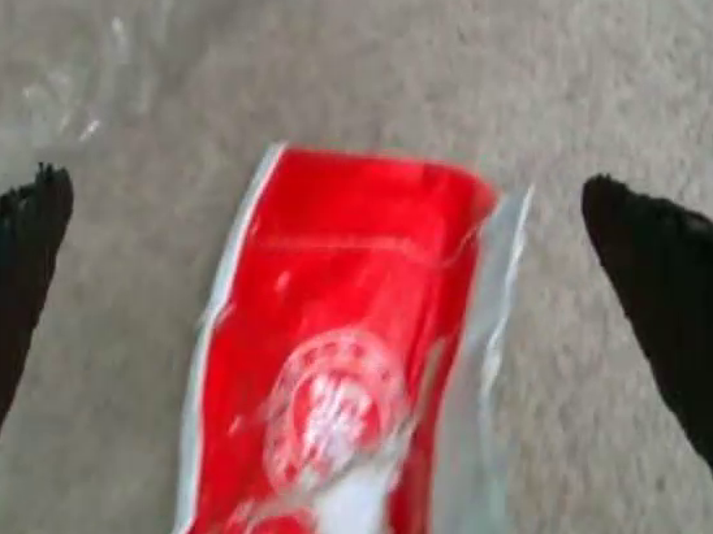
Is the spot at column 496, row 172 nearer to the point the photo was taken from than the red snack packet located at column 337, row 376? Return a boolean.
false

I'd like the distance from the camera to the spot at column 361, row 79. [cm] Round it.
27 centimeters

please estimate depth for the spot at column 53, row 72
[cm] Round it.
24 centimeters

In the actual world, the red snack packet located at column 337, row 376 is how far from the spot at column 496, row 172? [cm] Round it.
12 centimeters

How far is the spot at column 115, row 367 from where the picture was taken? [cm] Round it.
20 centimeters

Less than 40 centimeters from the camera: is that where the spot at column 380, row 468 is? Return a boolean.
true

